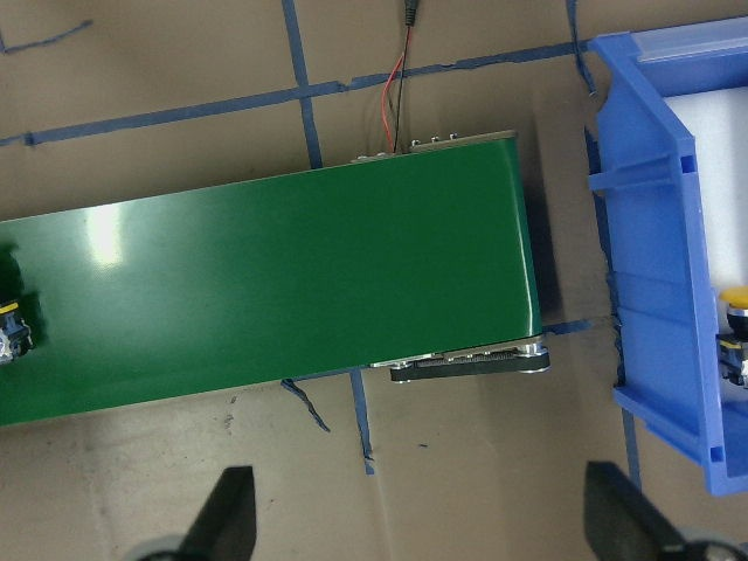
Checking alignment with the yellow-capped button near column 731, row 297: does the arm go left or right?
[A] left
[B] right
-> B
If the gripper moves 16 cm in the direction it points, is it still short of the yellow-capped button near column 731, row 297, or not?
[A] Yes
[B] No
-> A
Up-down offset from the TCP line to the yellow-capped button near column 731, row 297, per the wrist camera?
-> up by 1.4 cm
